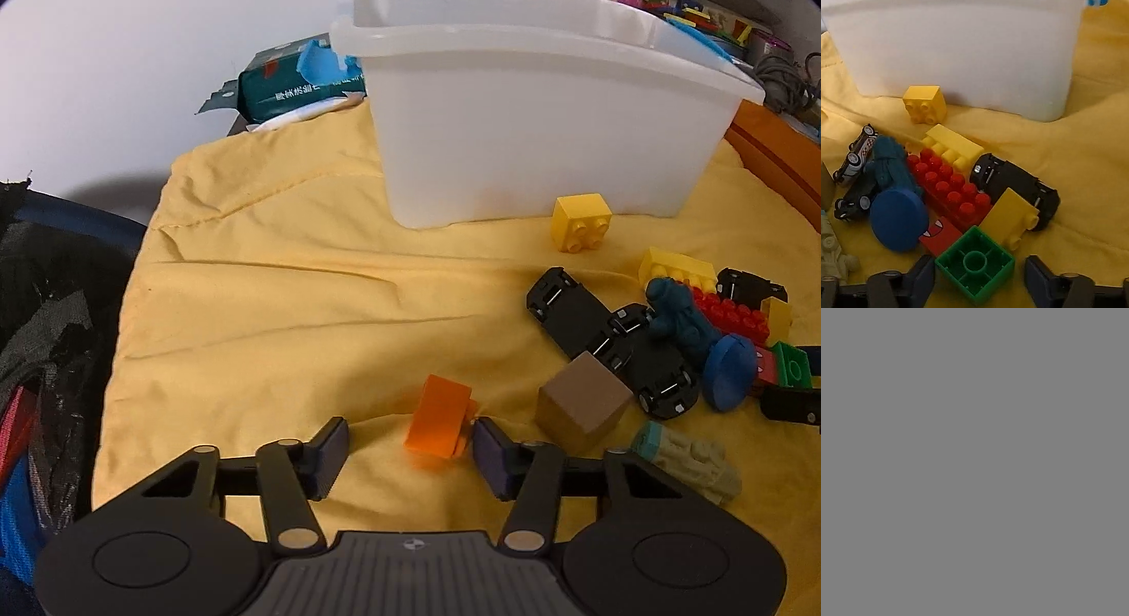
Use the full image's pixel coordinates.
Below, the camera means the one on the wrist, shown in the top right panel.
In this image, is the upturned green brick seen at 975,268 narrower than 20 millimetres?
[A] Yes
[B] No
[B] No

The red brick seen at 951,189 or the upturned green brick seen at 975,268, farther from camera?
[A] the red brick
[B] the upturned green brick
[A] the red brick

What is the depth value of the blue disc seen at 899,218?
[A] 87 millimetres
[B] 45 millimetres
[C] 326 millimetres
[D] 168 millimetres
[D] 168 millimetres

